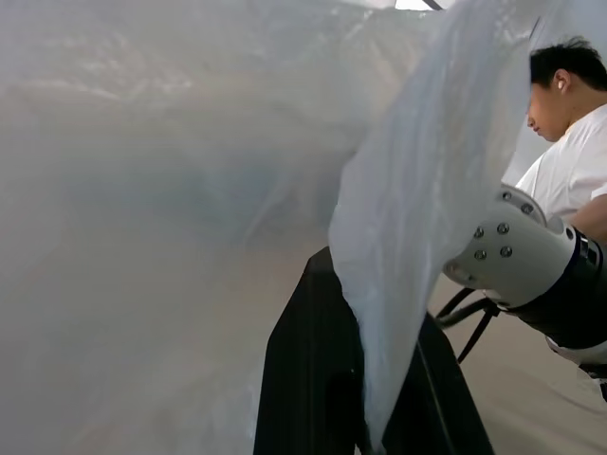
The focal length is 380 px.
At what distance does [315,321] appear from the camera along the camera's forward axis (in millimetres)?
60

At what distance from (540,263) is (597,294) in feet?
0.11

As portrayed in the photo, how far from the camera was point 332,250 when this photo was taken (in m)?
0.07

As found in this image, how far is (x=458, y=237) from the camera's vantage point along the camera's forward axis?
2.67 inches

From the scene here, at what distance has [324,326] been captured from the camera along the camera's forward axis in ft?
0.20

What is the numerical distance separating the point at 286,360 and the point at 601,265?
19.4 centimetres

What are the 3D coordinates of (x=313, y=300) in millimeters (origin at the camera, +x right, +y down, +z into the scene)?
(2, 12, 63)

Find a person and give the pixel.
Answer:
(569, 142)

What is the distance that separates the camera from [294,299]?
0.07m

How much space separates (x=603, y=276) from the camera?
0.18 metres

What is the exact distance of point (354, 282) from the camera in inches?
2.59

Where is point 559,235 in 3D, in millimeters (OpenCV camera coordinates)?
(124, 2, 180)

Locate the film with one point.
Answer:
[398, 190]

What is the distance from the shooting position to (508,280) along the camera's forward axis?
0.585 ft

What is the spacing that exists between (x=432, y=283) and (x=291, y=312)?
0.080 ft

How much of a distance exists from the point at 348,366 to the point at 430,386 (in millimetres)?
13
